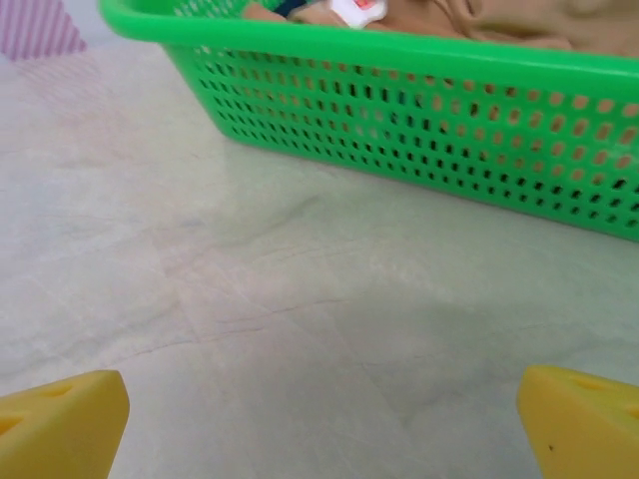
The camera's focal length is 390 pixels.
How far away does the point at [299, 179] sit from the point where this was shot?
Approximately 239 mm.
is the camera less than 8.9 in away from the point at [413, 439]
yep
